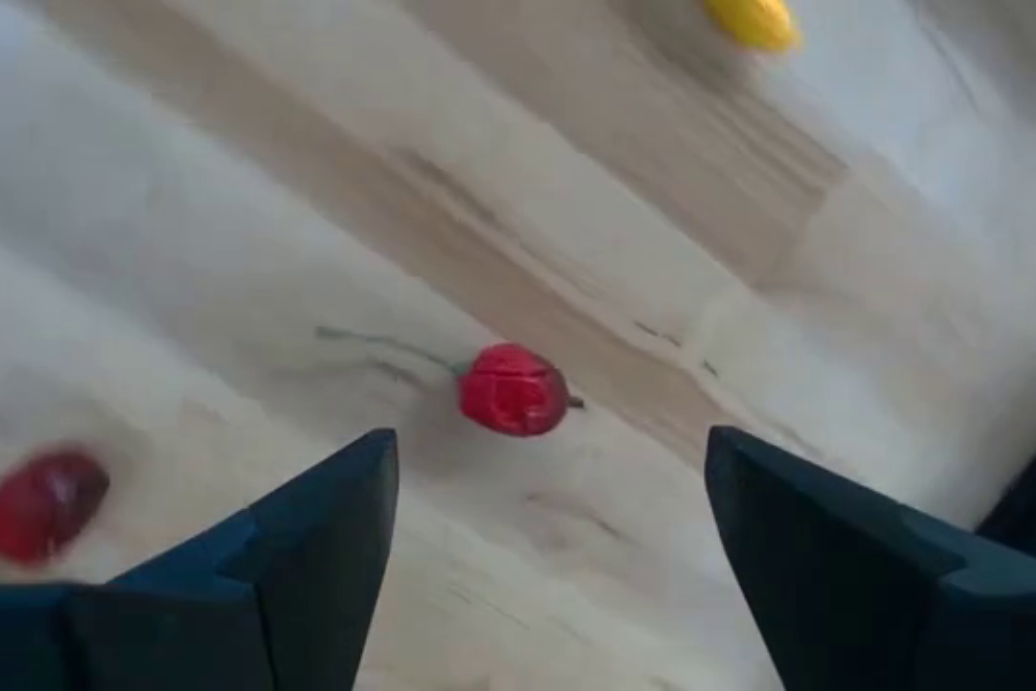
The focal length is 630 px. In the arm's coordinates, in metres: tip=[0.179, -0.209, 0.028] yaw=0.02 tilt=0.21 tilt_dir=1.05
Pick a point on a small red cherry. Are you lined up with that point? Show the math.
Small red cherry: at (48, 496)
Spot straight below the gripper: (537, 416)
Offset right in the image ≈ -0.098 m
Offset up in the image ≈ -0.013 m
Image right, in the arm's axes = (cos(yaw), sin(yaw)) = (cos(0.02), sin(0.02)) = (1.000, 0.020)
Image up, in the arm's axes = (-sin(yaw), cos(yaw)) = (-0.020, 1.000)
Move = offset right × image right + offset up × image up = -0.098 × (1.000, 0.020) + (-0.013) × (-0.020, 1.000) = (-0.098, -0.015) m
New position = tip + move = (0.179, -0.209) + (-0.098, -0.015) = (0.081, -0.224) m
Distance to move = √((-0.098)² + (-0.015)²) = 0.099 m
Lined up (within 0.02 m)? 0.099 ≥ 0.02, so no
